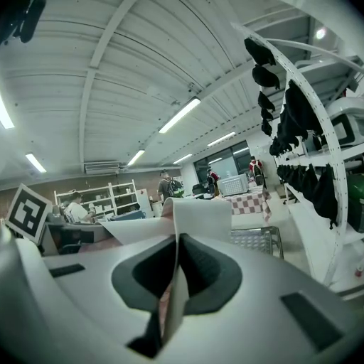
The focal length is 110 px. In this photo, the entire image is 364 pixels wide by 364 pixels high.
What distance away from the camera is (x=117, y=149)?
318.0 cm

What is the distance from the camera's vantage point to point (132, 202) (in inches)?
167.37

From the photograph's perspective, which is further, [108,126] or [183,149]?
[183,149]

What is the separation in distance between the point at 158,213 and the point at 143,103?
176.41 inches

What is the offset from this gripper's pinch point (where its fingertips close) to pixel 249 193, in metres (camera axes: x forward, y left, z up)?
(1.229, -0.943, -0.101)

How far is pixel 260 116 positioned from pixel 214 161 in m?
3.180

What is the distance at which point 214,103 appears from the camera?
2.363 meters

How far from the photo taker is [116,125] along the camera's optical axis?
2126 millimetres

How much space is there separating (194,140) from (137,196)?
3.441 metres

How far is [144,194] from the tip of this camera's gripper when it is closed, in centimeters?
484.5

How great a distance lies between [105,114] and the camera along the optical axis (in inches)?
65.85

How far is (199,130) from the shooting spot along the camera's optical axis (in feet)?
12.023

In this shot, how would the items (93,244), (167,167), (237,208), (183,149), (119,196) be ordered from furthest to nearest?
(167,167) > (183,149) > (119,196) > (237,208) > (93,244)

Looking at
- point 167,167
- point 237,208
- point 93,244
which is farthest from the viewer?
point 167,167

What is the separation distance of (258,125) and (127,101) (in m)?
5.428

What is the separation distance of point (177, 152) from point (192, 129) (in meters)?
1.904

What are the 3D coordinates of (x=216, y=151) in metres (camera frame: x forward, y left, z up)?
(5.628, -1.857, 1.655)

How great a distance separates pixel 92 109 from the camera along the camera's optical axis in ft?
4.646

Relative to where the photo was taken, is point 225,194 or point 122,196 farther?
point 122,196

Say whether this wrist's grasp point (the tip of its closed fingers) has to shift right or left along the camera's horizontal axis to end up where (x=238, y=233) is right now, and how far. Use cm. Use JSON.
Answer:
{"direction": "right", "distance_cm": 41.4}

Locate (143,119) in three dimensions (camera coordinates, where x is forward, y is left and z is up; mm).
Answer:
(2298, 918, 1515)

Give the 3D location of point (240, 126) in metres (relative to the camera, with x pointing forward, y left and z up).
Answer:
(4.040, -2.562, 2.390)

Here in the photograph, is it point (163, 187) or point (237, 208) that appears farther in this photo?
point (163, 187)

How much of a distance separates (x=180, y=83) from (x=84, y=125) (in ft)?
7.060

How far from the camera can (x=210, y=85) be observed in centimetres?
167.8

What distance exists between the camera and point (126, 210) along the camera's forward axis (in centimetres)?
399.1

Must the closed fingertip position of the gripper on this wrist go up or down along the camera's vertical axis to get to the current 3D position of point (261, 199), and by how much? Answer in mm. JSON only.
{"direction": "down", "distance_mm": 158}
